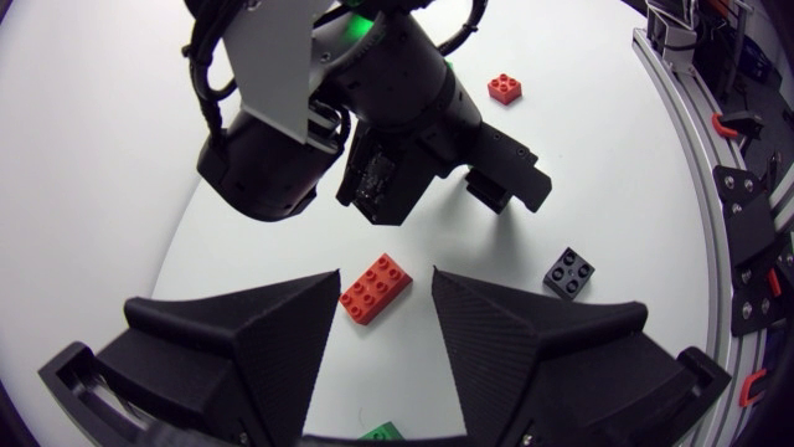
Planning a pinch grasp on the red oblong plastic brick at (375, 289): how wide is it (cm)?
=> Probably around 3.6 cm.
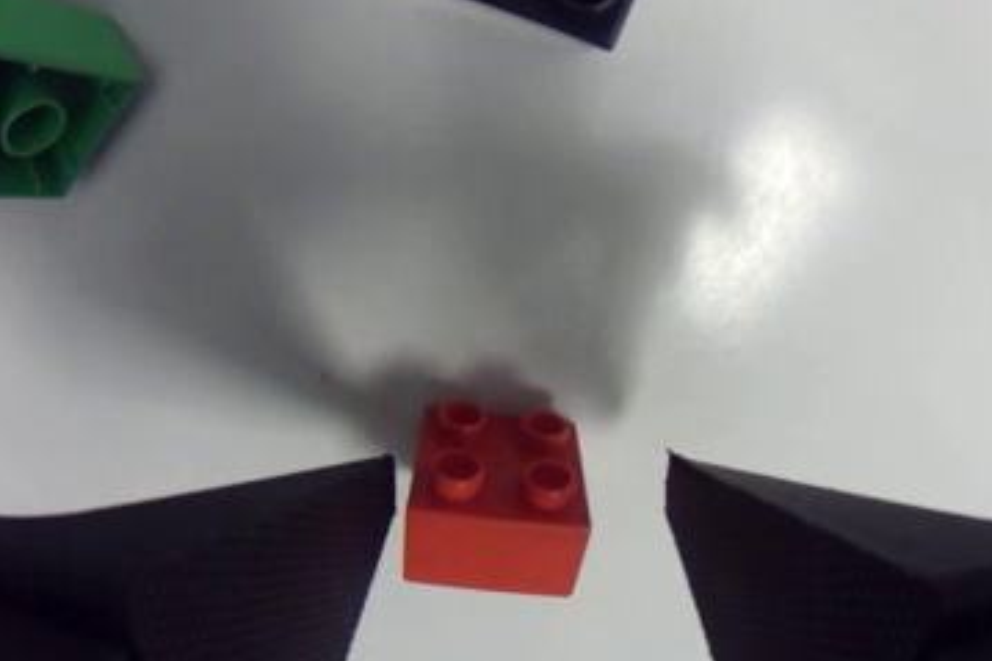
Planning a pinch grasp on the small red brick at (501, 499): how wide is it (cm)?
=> Probably around 3.0 cm.
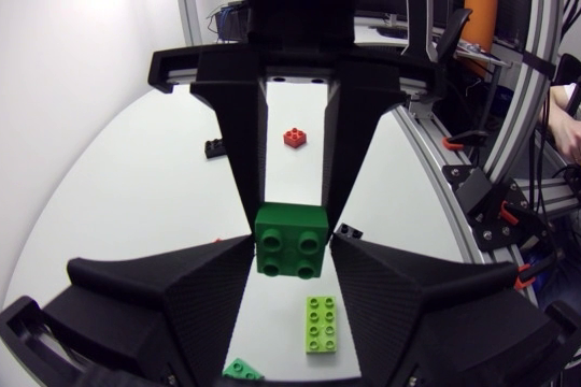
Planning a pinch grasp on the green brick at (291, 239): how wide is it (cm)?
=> Probably around 3.1 cm.
